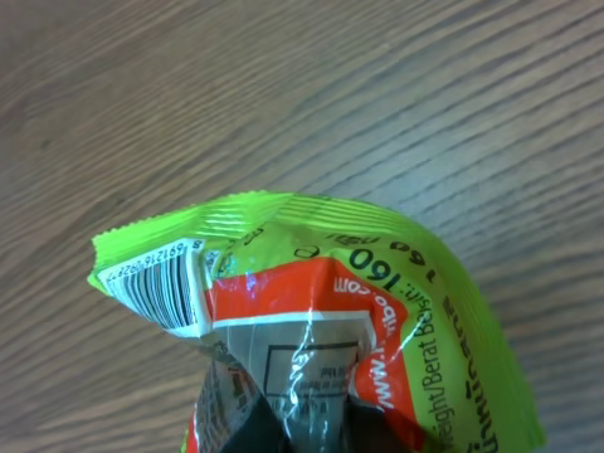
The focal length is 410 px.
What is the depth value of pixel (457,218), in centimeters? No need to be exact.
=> It's roughly 19 cm from the lens.
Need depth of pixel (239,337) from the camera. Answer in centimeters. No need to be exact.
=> It's about 8 cm away.
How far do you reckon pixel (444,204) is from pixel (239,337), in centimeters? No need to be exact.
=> Somewhere around 15 cm.
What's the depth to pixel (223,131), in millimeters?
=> Its depth is about 239 mm.
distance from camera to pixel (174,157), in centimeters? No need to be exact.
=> Maybe 25 cm.
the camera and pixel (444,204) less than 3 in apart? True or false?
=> False
